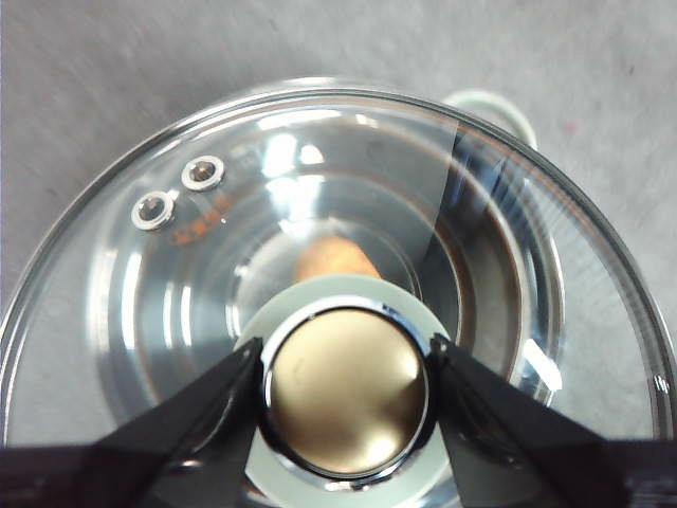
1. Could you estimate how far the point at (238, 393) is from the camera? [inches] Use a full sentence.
The camera is separated from the point at (238, 393) by 3.7 inches.
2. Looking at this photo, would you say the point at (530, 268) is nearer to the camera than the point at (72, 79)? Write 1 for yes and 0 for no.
1
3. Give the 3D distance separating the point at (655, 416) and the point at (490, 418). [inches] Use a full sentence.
The direct distance between the point at (655, 416) and the point at (490, 418) works out to 4.7 inches.
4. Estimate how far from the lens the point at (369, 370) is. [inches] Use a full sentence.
The estimated depth of the point at (369, 370) from the camera is 4.0 inches.
